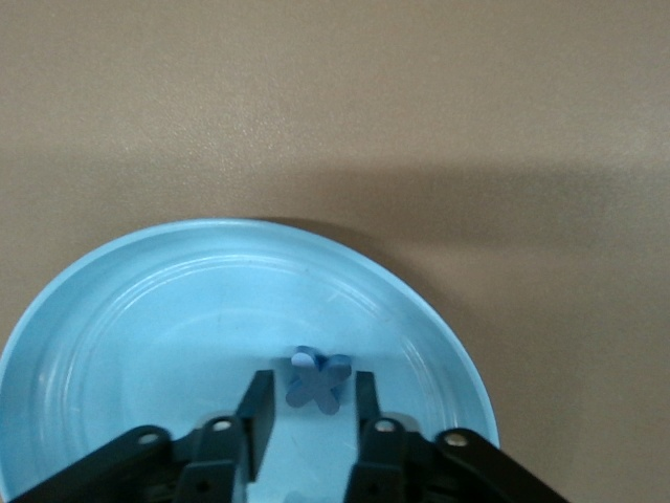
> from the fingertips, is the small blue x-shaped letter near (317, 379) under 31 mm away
Yes
